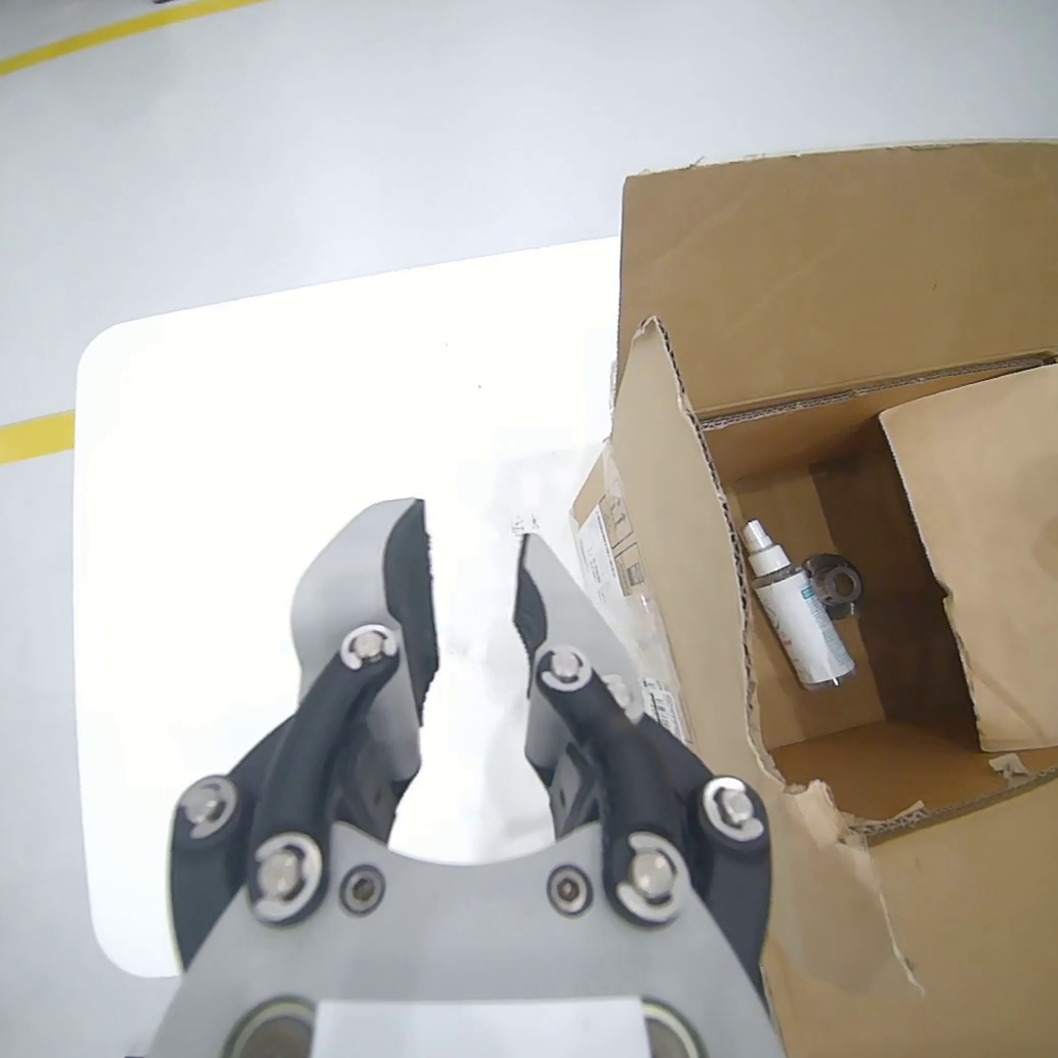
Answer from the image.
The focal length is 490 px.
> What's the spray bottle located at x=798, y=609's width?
About 3.9cm
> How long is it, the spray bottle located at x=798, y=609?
About 13.9cm
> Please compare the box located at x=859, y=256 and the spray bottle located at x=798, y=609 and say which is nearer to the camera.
The box
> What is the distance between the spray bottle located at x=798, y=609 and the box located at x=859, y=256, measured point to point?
About 25.0cm
